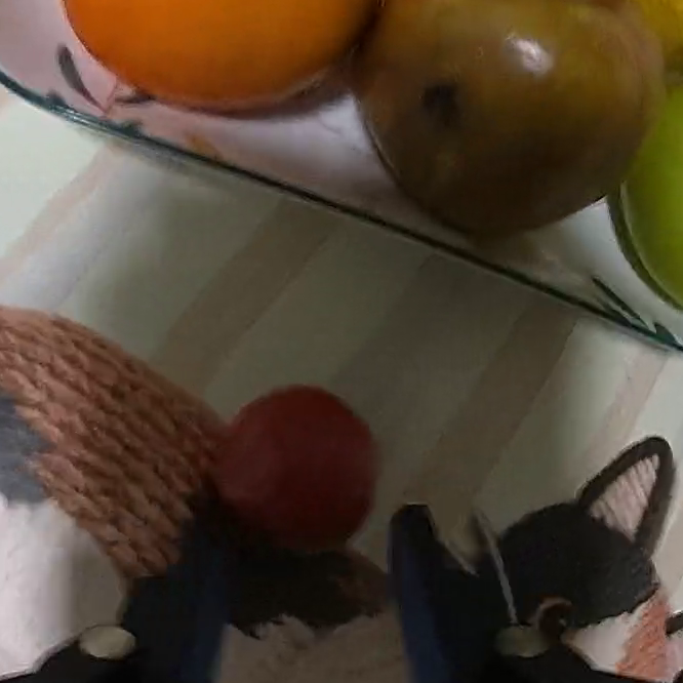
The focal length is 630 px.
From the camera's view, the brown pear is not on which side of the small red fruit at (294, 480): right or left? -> left
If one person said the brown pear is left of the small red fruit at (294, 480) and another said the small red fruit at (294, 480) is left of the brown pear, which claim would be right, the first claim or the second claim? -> the second claim
